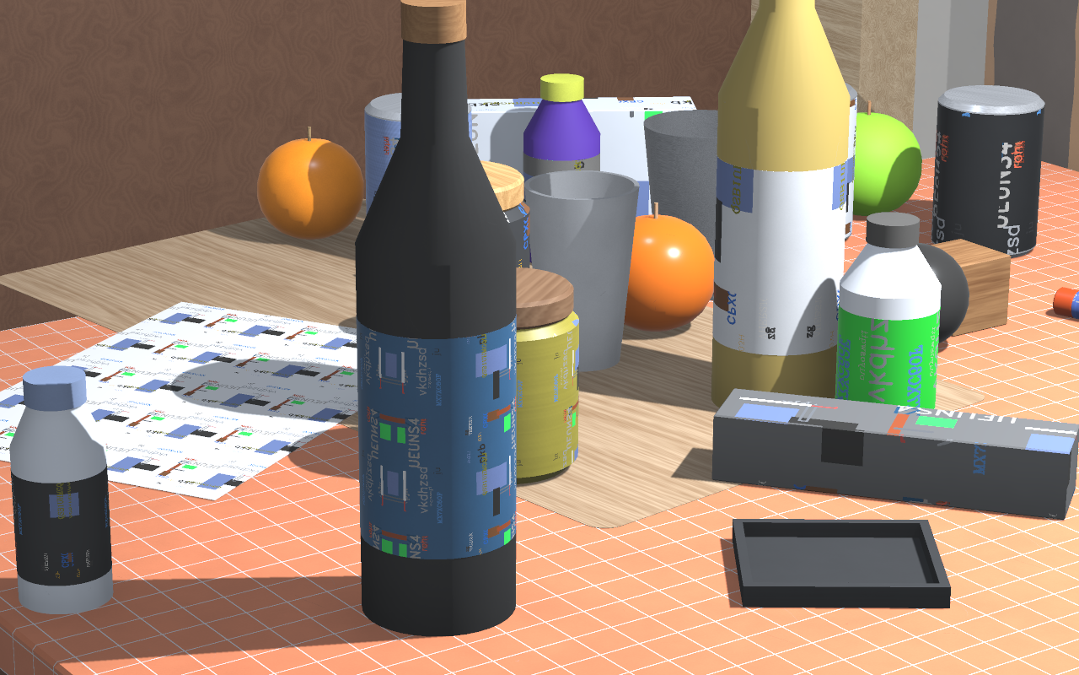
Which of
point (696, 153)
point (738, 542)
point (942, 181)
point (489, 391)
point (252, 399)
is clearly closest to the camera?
point (489, 391)

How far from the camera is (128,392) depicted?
1.648 metres

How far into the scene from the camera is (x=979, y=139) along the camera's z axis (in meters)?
1.894

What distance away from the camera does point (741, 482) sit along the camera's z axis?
1507 mm

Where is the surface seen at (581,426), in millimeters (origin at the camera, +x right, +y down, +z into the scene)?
(24, 52, 1594)

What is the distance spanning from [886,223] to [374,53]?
816 mm

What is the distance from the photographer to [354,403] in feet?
5.348

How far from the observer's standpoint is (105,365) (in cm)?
169.6

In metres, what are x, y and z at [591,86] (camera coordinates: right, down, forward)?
(0.046, -0.221, 2.410)

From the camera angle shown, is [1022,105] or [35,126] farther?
[35,126]

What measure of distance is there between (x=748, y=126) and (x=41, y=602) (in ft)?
1.614

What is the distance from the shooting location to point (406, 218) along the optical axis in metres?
1.261

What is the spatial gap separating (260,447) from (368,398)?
278 mm

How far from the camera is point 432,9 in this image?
124.3 centimetres

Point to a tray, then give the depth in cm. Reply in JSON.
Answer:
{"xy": [839, 564], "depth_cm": 139.3}

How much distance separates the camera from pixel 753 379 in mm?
1601

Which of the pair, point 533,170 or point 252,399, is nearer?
point 252,399

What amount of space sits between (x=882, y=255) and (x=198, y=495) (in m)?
0.405
